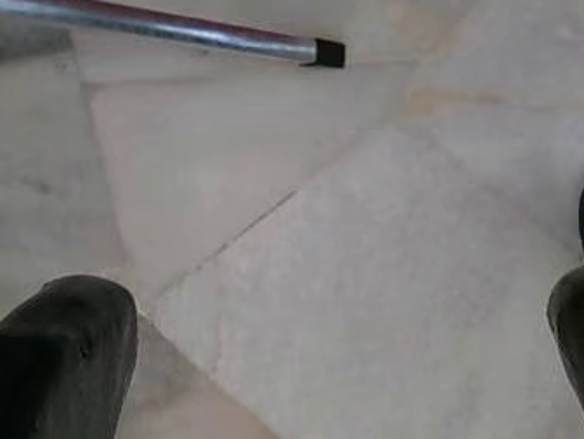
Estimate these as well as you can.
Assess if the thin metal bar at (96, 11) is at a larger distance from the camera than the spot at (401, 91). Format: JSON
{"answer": false}
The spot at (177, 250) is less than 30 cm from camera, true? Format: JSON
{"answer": false}
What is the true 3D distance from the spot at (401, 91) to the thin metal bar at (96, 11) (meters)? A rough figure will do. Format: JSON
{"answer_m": 0.27}
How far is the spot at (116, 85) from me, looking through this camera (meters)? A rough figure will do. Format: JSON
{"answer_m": 0.71}
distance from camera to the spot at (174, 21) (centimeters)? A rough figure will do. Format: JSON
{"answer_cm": 53}
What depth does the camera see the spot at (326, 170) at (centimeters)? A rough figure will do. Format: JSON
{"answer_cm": 66}
